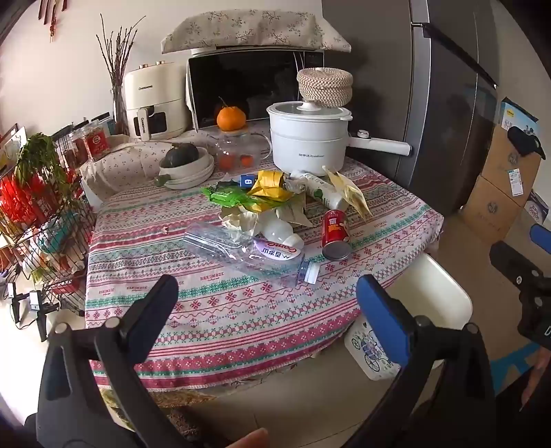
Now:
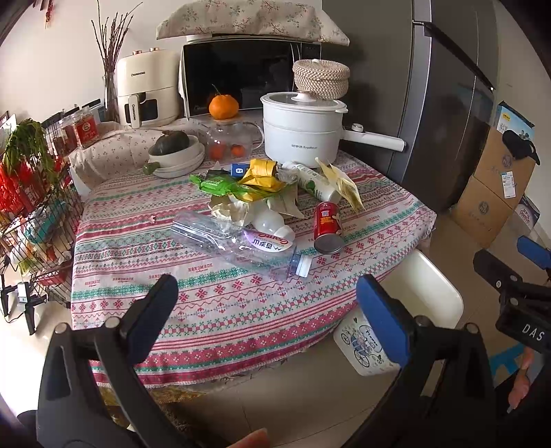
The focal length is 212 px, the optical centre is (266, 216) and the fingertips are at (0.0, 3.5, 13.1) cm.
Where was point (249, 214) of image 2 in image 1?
[259, 224]
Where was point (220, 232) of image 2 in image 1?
[230, 241]
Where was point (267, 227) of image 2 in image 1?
[276, 236]
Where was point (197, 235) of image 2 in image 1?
[208, 245]
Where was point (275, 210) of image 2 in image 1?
[284, 219]
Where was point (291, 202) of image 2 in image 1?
[299, 211]
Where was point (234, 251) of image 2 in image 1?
[245, 260]
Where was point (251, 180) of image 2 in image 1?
[260, 191]
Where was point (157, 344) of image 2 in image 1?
[170, 349]
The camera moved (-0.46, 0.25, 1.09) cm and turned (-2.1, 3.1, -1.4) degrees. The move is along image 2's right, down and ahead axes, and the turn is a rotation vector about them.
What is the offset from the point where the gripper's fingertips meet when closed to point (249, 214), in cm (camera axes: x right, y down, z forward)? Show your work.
In image 1: (259, 224)
Lens distortion: small
Corrected for the turn = (259, 224) rotated by (2.1, -3.1, 1.4) degrees = (247, 216)
Parallax in x = 247 - 249 = -2 px, too small to triangulate
Depth ~ 35.3 cm
Right of the camera = (x - centre x) * depth / focal length = (249 - 266) * 35.3 / 212 = -2.8 cm
Down from the camera = (y - centre y) * depth / focal length = (214 - 216) * 35.3 / 212 = -0.3 cm
From the fingertips = (right, down, depth) - fingertips = (-2.8, -0.3, 35.3) - (0.0, 3.5, 13.1) = (-2.8, -3.8, 22.2) cm
Would closing now pinch that exact spot? no
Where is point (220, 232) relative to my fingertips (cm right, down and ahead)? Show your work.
In image 1: (230, 241)
Lens distortion: small
Corrected for the turn = (230, 241) rotated by (2.1, -3.1, 1.4) degrees = (218, 232)
Parallax in x = 218 - 220 = -2 px, too small to triangulate
Depth ~ 30.7 cm
Right of the camera ~ -6.8 cm
Down from the camera ~ 2.2 cm
From the fingertips = (right, down, depth) - fingertips = (-6.8, 2.2, 30.7) - (0.0, 3.5, 13.1) = (-6.8, -1.3, 17.6) cm
Would closing now pinch that exact spot? no
